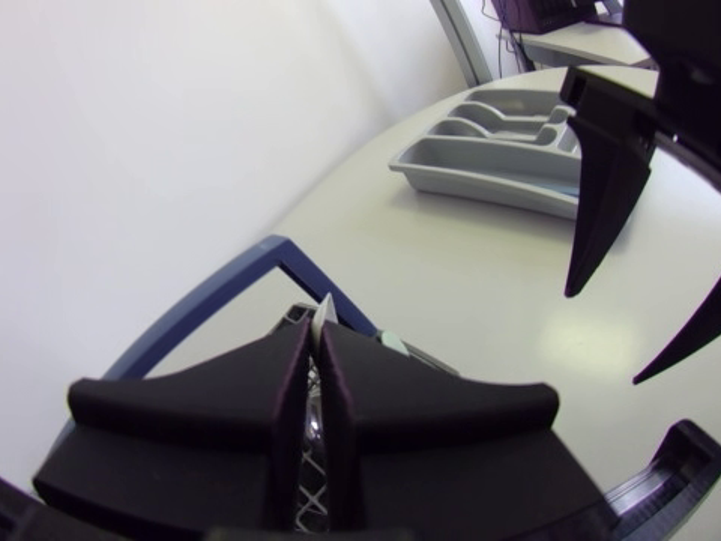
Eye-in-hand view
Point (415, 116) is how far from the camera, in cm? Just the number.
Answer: 76.7
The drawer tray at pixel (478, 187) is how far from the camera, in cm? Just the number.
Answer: 40.7
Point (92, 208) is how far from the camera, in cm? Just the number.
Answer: 43.7
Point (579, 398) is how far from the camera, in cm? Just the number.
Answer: 21.4
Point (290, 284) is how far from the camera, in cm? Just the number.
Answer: 50.0
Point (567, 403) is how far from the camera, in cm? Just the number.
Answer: 21.8
